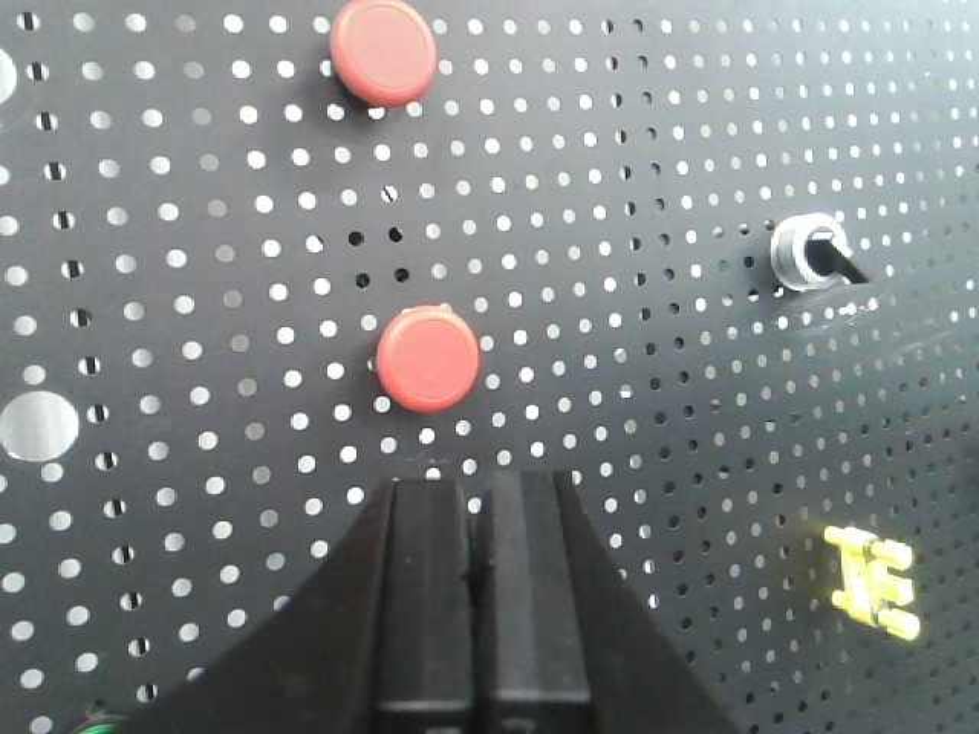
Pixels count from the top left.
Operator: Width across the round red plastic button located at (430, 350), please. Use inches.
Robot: Around 1.5 in, I'd say.
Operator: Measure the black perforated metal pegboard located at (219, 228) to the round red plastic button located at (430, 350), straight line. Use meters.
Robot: It's about 0.085 m.
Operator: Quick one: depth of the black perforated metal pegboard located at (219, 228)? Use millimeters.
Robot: Close to 264 mm.
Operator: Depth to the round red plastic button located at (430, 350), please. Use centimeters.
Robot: That's 27.4 cm.
